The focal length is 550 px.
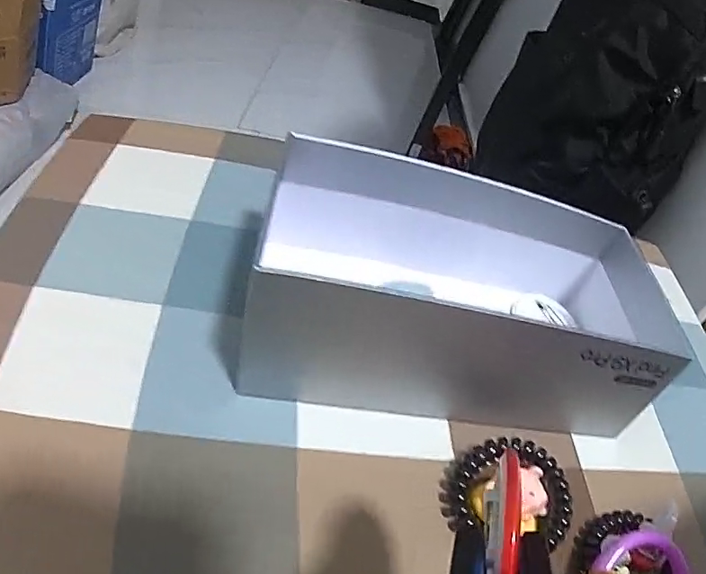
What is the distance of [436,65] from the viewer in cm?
190.4

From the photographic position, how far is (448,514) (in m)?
0.190

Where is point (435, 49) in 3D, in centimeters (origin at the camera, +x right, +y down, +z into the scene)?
(26.9, -95.6, 205.3)

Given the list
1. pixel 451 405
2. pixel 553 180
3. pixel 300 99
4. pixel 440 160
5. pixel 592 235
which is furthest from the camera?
pixel 300 99

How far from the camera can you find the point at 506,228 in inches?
10.78

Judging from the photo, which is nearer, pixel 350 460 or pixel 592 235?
pixel 350 460

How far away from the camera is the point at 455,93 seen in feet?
4.949

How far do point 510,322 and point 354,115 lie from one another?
1.298 meters

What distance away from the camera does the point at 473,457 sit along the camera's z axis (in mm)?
201

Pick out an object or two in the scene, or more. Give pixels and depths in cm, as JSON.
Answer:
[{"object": "open grey cardboard box", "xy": [443, 348], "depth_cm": 19.5}]

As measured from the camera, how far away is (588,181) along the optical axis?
526 mm

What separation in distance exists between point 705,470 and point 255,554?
232 millimetres

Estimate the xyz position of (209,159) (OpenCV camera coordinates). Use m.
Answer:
(-0.089, -0.079, 0.324)

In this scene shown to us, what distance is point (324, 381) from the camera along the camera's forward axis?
0.205 m

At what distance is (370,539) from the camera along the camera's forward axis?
6.95 inches

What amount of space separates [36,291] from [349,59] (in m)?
1.649

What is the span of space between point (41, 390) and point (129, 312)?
0.171 feet

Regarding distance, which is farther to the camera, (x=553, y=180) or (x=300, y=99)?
(x=300, y=99)
